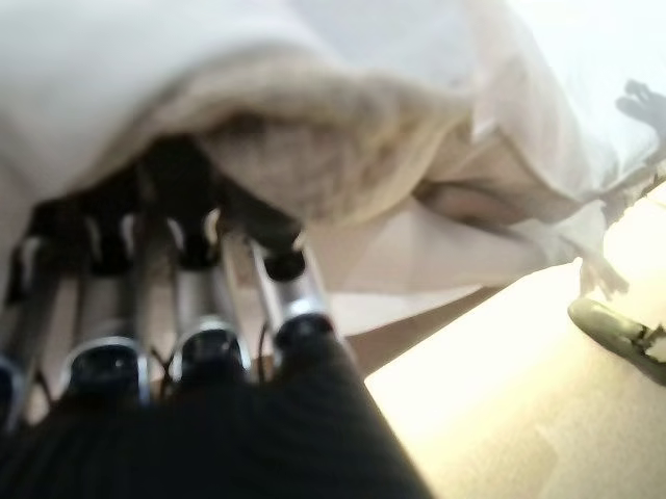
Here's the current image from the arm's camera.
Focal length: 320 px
**Question:** depth of the surface at column 628, row 434
Answer in centimeters.
**Answer:** 52.2 cm

**Question:** I want to know how far the surface at column 629, row 435 is from the camera. Answer in centimeters.
**Answer:** 52.1 cm

**Question:** Taking depth into account, what's the distance between the surface at column 629, row 435 and the surface at column 628, row 434 in centimeters?
**Answer:** 0.2 cm

